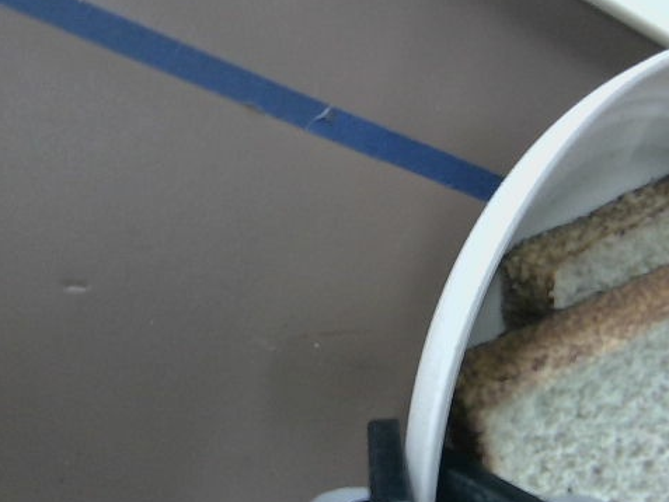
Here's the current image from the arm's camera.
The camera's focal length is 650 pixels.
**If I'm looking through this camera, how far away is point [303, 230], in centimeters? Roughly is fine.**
Looking through the camera, point [303, 230] is about 20 cm away.

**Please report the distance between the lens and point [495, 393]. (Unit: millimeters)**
The z-distance from the camera to point [495, 393] is 187 mm.

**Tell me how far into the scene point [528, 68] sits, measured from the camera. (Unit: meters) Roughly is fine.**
The distance between the lens and point [528, 68] is 0.21 m.

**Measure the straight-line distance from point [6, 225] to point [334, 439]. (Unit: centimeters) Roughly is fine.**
The vector from point [6, 225] to point [334, 439] has a length of 12 cm.

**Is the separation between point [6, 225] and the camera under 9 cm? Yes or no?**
no

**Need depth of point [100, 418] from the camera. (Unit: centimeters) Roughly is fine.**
The z-distance from the camera to point [100, 418] is 20 cm.

